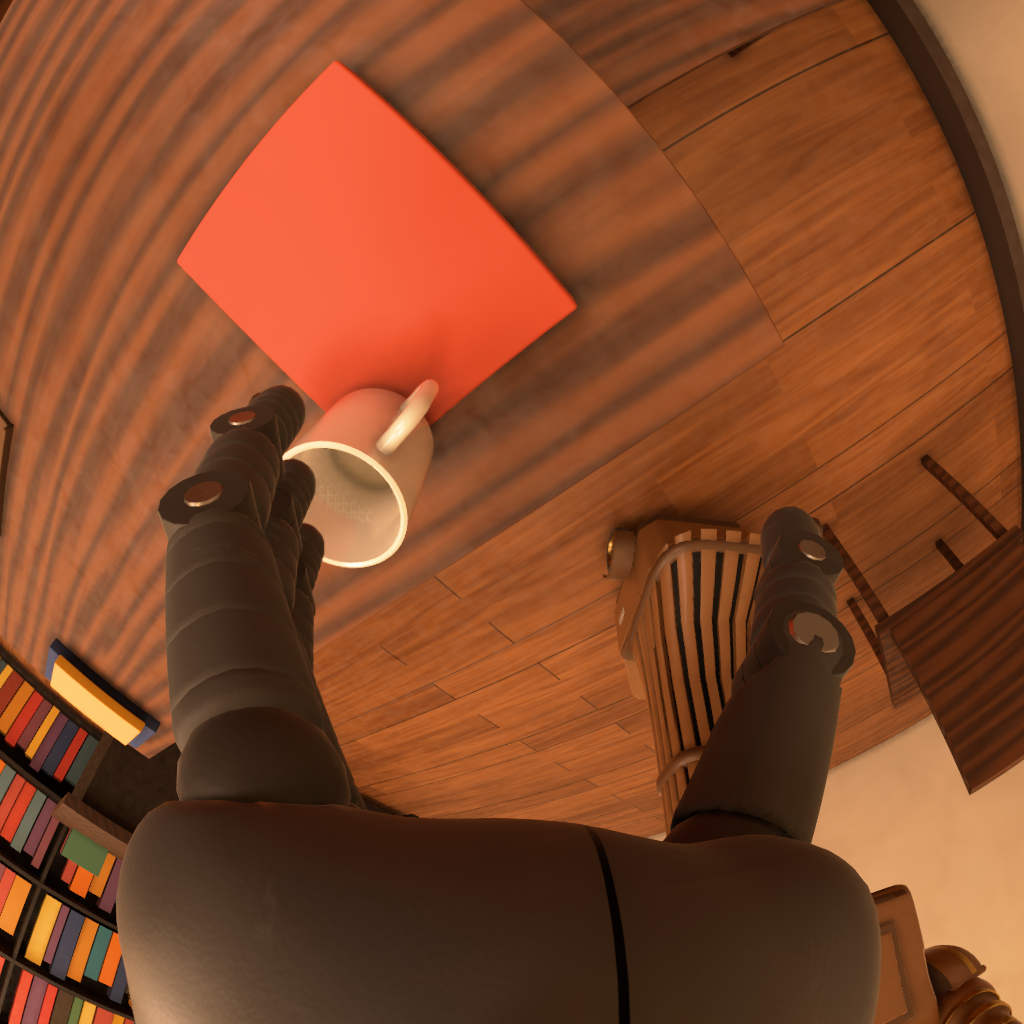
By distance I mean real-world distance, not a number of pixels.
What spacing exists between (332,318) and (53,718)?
4529mm

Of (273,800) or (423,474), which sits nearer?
(273,800)

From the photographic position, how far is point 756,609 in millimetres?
104

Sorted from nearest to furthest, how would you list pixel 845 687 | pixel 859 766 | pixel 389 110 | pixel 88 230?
pixel 389 110
pixel 88 230
pixel 845 687
pixel 859 766

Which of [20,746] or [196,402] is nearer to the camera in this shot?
[196,402]

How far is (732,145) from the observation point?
2.501 ft

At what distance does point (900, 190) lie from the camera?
2.406 feet

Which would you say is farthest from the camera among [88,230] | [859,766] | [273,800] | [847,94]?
[859,766]

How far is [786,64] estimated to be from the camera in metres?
0.624

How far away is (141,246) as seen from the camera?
29.0cm

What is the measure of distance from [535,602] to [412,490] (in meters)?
1.247

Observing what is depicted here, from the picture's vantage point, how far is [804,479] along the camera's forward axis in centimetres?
119.9

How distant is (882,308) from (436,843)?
1390 mm

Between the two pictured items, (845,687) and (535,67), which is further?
(845,687)

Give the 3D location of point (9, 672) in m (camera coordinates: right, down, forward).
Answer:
(-4.033, 1.288, 2.290)

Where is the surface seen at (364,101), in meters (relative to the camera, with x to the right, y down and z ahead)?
(-0.092, -0.257, 0.222)

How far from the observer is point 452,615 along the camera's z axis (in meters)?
1.549

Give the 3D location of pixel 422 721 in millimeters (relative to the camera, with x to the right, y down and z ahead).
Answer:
(-381, 891, 1935)

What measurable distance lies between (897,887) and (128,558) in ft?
3.858

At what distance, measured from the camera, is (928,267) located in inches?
32.41

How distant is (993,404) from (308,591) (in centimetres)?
182.9

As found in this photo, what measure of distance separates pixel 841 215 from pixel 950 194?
1.298ft

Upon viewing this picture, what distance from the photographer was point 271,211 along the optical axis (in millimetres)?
262
